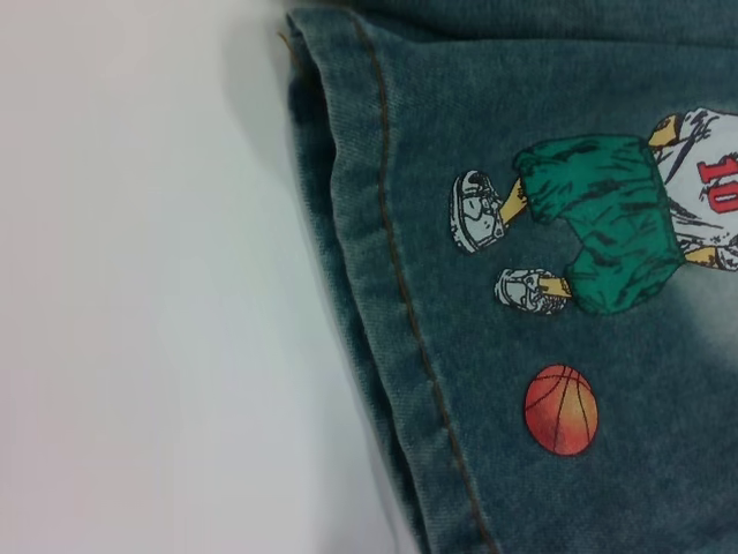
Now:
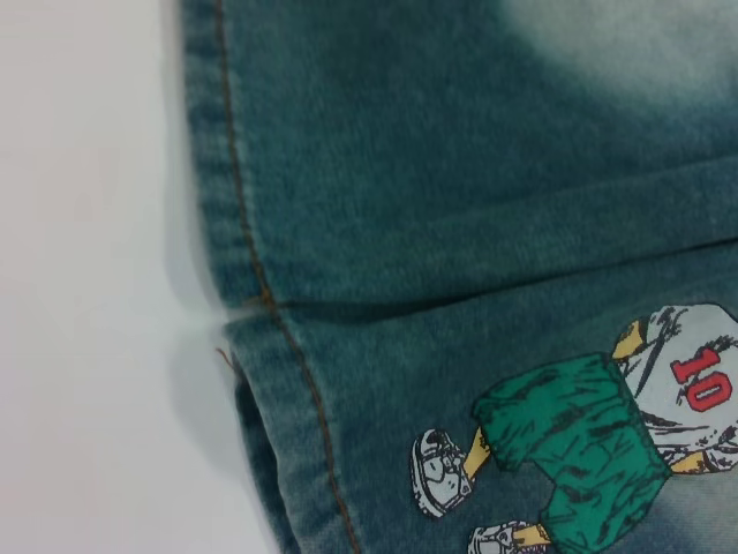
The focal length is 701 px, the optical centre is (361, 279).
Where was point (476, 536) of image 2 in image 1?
[504, 276]
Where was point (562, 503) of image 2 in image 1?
[586, 263]
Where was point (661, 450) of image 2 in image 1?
[679, 238]
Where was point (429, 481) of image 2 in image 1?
[467, 218]
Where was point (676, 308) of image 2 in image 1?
[709, 113]
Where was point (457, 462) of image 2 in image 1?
[494, 206]
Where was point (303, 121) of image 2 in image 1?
out of view
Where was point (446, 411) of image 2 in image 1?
[492, 156]
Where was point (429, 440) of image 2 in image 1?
[471, 180]
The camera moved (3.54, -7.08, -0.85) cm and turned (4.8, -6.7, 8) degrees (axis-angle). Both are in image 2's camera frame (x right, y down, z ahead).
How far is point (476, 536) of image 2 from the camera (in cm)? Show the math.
Match in image 1: (504, 276)
Lens distortion: small
With the camera's turn undone = (504, 276) rotated by (-4.8, 6.7, -8) degrees = (594, 309)
Shift in y = 309 - 536 = -227 px
Pixels from centre = 309 - 279 = 30 px
Depth = (focal length · move down - pixels from centre · move ahead) / shift = (701 · (-7.08) - 30 · (-0.85)) / (-227) = (-4963.08 - (-25.5)) / (-227) = -4937.58 / (-227) = 21.8 cm
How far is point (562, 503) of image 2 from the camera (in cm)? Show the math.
Match in image 1: (586, 263)
Lens distortion: small
With the camera's turn undone = (586, 263) rotated by (-4.8, 6.7, -8) degrees = (680, 284)
Shift in y = 284 - 503 = -219 px
Pixels from centre = 284 - 279 = 5 px
Depth = (focal length · move down - pixels from centre · move ahead) / shift = (701 · (-7.08) - 5 · (-0.85)) / (-219) = (-4963.08 - (-4.25)) / (-219) = -4958.83 / (-219) = 22.6 cm
